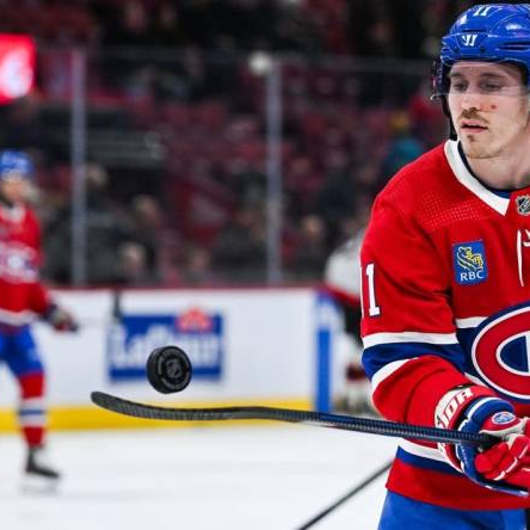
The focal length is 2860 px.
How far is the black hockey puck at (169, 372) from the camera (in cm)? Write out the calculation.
Edge pixels: (169, 345), (169, 394)
Real span ≈ 6.1 cm
Apparent span = 394 − 345 = 49 px
Depth = focal length × real span ÷ apparent span = 2860 × 6.1 ÷ 49 = 356.0 cm
